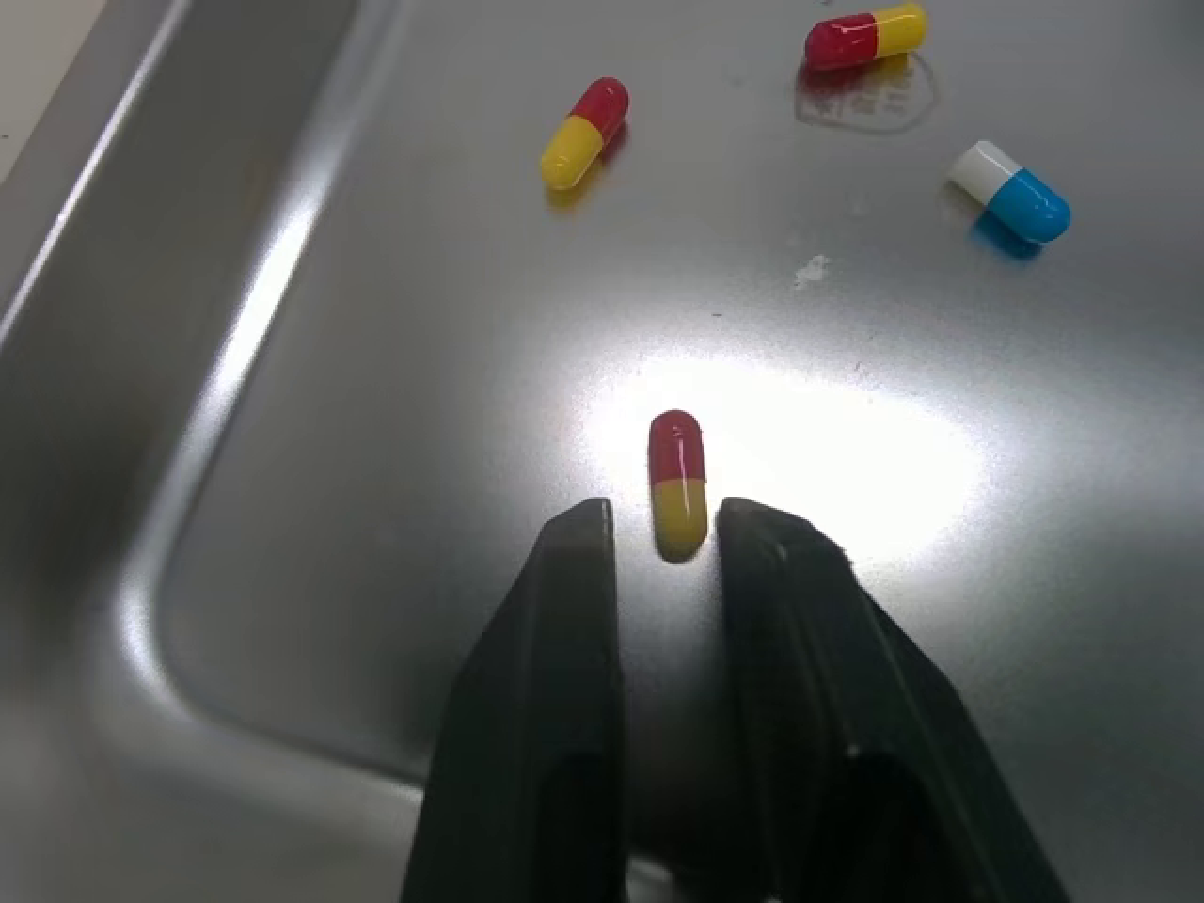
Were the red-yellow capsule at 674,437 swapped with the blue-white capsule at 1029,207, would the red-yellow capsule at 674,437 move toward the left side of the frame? No
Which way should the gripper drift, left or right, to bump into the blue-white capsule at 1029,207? Right
